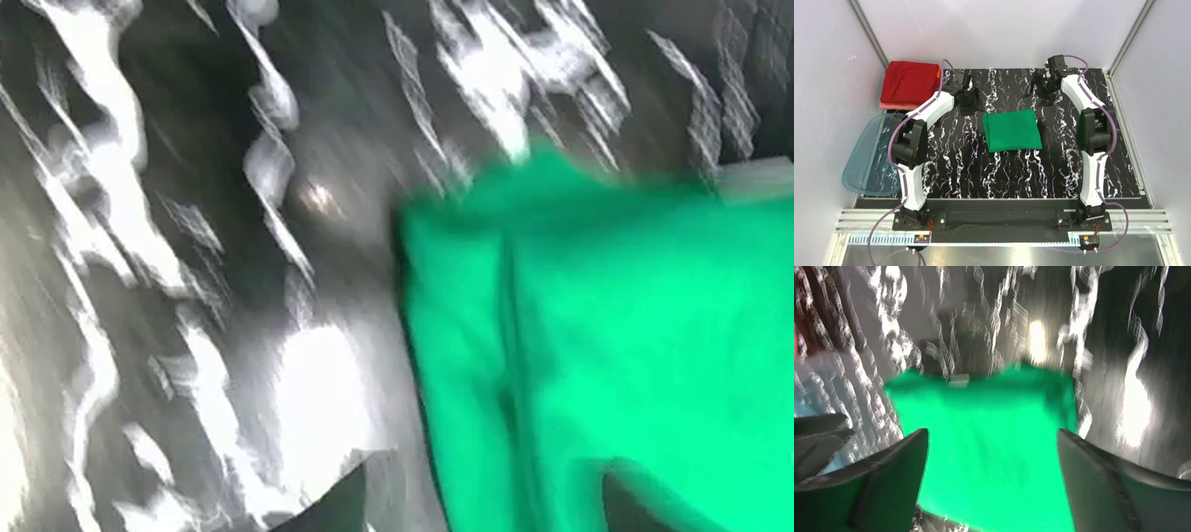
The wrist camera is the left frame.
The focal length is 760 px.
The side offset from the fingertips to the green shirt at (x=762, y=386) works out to 3.3 inches right.
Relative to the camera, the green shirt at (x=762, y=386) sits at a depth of 9.1 inches.
